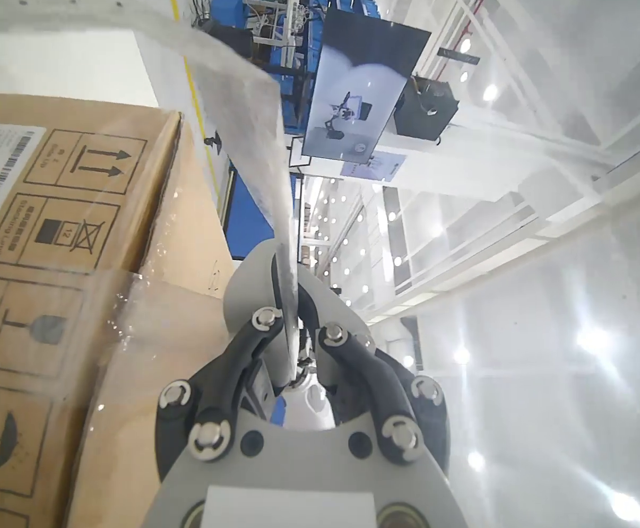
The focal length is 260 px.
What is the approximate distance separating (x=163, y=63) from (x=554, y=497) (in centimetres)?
619.4

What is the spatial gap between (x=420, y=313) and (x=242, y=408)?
5730mm

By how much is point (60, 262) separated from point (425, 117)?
420.5 centimetres

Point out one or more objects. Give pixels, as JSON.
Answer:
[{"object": "peeled tape strip", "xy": [247, 133]}]

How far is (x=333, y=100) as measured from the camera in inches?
93.52

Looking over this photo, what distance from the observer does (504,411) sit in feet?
12.46

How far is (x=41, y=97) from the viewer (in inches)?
4.41

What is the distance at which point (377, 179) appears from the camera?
4.10 metres

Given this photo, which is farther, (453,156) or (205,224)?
(453,156)

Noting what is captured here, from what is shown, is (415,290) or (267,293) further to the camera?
(415,290)

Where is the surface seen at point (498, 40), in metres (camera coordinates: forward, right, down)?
(3.557, 2.641, -3.297)

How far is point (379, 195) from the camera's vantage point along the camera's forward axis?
205.34 inches

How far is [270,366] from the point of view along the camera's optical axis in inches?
3.73

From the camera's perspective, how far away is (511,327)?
13.675 ft

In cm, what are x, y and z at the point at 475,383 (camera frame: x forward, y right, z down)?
(419.7, 258.1, 197.4)

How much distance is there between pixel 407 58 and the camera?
2028mm

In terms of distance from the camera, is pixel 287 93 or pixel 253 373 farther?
pixel 287 93

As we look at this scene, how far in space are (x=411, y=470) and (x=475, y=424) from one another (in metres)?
5.29
